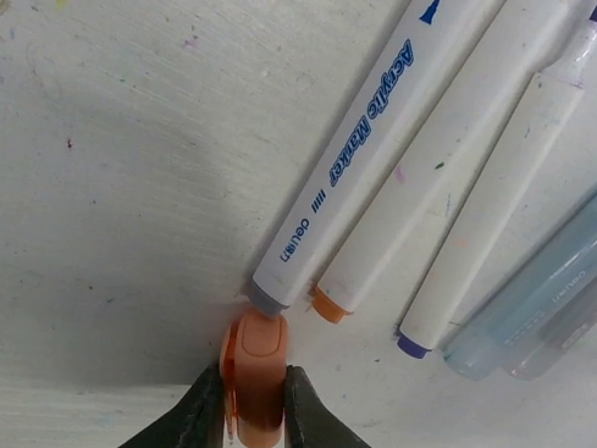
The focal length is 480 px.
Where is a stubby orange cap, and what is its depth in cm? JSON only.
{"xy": [255, 370], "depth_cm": 12.9}
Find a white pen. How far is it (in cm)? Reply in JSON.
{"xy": [355, 150], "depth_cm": 10.7}
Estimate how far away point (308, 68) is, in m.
0.101
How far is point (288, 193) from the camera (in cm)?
11.8
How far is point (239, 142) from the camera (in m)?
0.106
